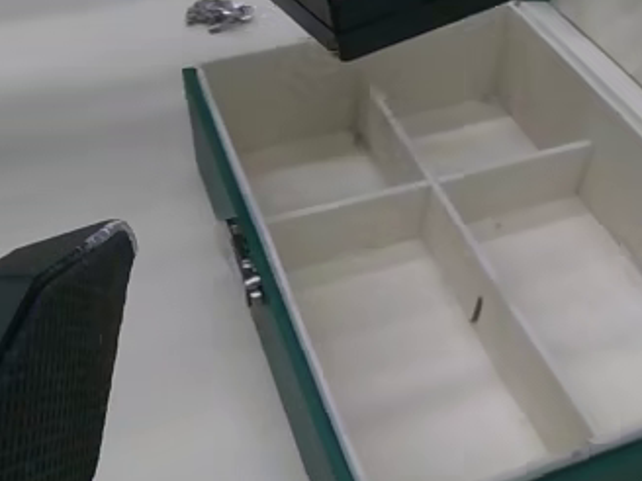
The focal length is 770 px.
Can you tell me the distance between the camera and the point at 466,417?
28.0cm

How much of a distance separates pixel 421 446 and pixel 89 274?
210 mm

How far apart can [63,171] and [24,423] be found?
324 millimetres

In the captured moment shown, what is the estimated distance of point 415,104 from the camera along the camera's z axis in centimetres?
38.1

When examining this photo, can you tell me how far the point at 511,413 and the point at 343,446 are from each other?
9.2cm

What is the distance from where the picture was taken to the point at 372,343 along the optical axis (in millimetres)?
302

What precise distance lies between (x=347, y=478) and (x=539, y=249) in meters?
0.157

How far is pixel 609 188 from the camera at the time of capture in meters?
0.324

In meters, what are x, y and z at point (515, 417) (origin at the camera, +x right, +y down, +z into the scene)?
(0.070, 0.064, 0.279)

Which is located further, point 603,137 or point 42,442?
point 603,137

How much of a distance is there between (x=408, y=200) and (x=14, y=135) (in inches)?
8.28

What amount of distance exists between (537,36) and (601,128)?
0.059 m

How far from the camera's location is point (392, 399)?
0.285m

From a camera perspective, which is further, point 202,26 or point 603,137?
point 202,26

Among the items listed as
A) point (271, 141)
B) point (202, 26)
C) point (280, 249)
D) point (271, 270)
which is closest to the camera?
point (271, 270)

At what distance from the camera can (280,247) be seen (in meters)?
0.309

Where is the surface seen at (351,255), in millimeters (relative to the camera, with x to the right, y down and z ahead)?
(13, 7, 326)

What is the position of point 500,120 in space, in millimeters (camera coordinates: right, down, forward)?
(91, -61, 386)

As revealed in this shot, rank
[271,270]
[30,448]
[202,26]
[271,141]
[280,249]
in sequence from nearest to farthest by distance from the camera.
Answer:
[30,448], [271,270], [280,249], [271,141], [202,26]

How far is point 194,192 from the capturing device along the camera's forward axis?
361 mm

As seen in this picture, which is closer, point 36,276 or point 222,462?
point 36,276

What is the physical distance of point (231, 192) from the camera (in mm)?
283

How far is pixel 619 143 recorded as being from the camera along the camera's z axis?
0.312 metres
